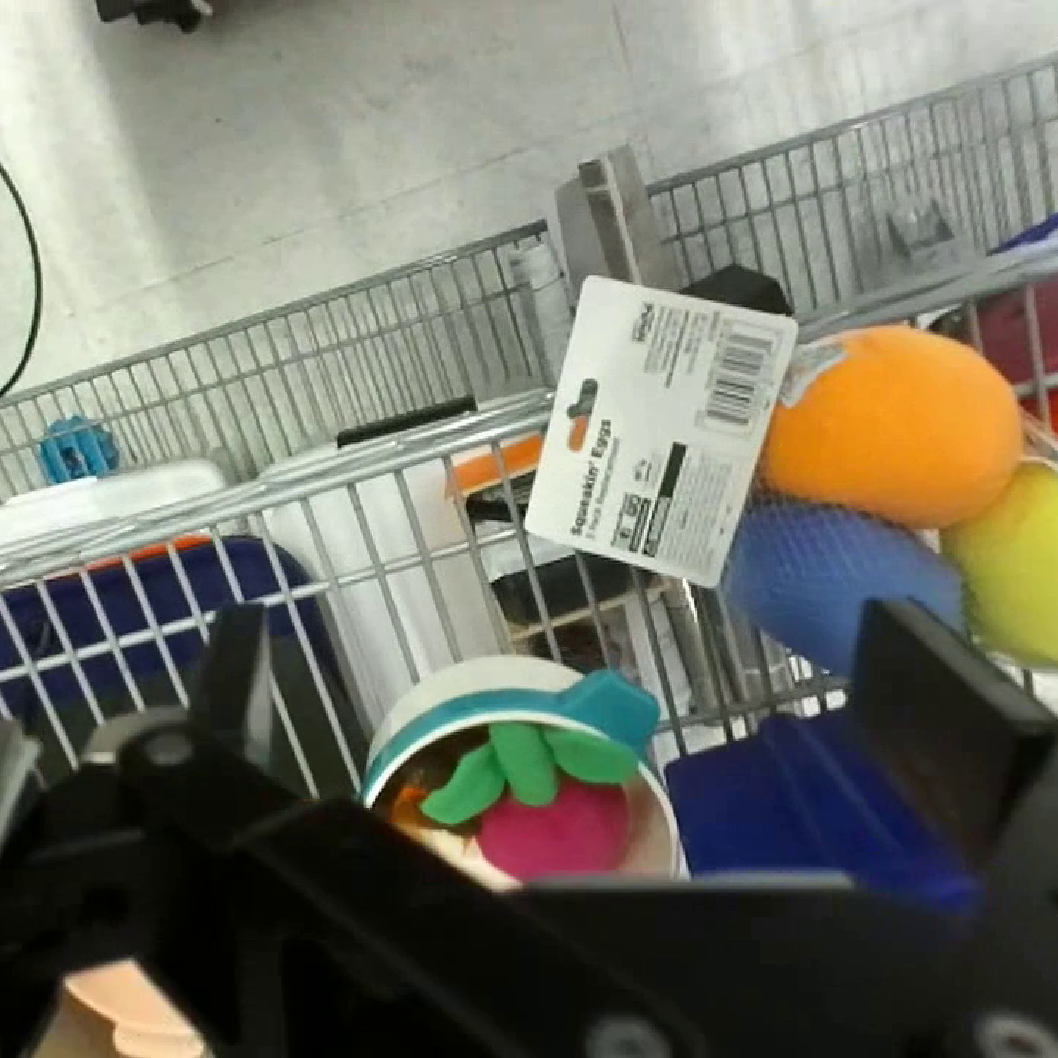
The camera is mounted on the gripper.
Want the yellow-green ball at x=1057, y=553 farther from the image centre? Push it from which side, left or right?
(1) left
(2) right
1
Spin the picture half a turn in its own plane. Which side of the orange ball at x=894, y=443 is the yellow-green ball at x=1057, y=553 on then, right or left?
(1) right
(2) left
2
